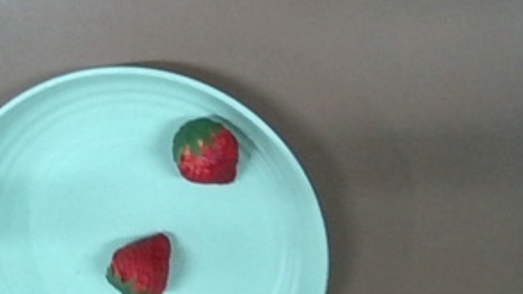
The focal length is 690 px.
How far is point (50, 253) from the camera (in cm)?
37.7
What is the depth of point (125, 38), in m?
0.349
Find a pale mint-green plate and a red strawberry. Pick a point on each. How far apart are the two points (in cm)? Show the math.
Pale mint-green plate: pixel (66, 175), depth ≈ 36.5 cm
Red strawberry: pixel (137, 269), depth ≈ 34.4 cm
Offset across the image ≈ 6.0 cm
Depth offset = 36.5 - 34.4 = 2.1 cm
Straight-line distance = √(offset across the image² + depth offset²) = √(6.0² + 2.1²) = 6.4 cm
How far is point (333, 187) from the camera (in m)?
0.357
